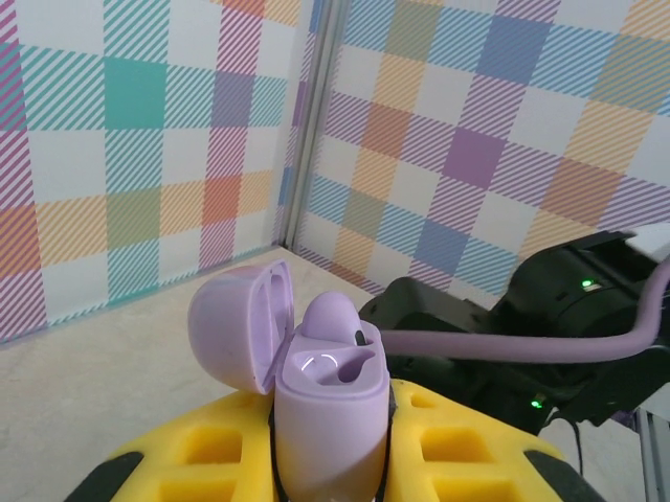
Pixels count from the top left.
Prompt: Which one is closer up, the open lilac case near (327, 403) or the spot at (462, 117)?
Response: The open lilac case near (327, 403).

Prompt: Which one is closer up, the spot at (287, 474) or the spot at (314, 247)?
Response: The spot at (287, 474).

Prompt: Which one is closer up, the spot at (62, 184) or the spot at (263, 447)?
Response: The spot at (263, 447).

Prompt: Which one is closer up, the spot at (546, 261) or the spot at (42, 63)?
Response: The spot at (546, 261).

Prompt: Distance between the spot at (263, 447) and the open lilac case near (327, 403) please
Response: Roughly 0.5 in.

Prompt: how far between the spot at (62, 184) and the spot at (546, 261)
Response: Roughly 21.3 in.

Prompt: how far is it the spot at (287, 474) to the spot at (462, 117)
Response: Roughly 29.1 in.

